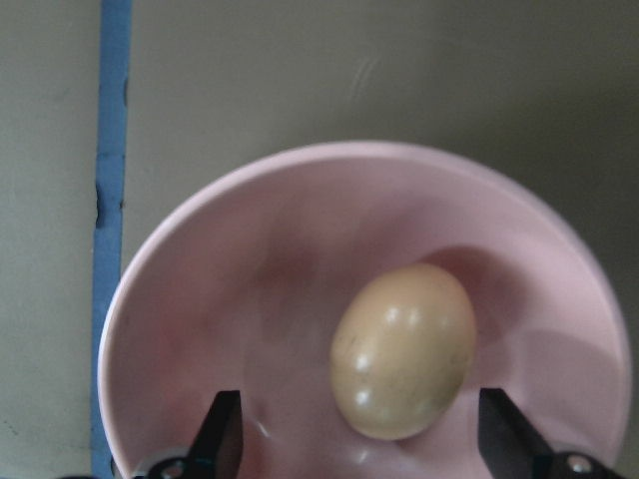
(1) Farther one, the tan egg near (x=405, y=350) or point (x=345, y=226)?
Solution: point (x=345, y=226)
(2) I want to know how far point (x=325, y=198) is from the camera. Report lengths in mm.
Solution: about 132 mm
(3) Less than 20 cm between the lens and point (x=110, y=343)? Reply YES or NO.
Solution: YES
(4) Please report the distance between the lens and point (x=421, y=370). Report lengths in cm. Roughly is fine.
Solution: about 13 cm
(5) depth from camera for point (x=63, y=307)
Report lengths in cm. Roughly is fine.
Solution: about 18 cm
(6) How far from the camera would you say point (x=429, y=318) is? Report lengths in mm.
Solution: about 129 mm
